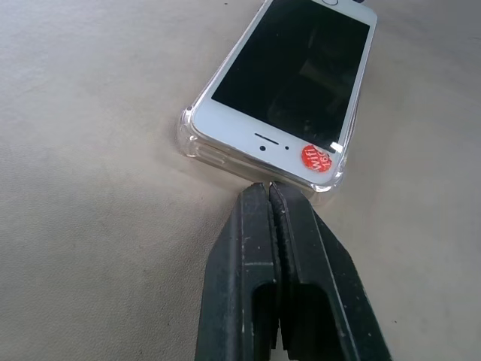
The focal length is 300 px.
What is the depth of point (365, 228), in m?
0.110
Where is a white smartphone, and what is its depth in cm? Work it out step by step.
Position in the image: (279, 101)
Endpoints: (233, 49), (356, 102)
Size in pixels = √((356 - 233)² + (102 - 49)²) = 134 px
Physical size ≈ 5.8 cm
Distance = focal length × physical size / size in pixels = 300 × 5.8 / 134 = 13.0 cm
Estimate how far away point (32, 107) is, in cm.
10.7
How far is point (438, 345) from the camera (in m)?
0.093
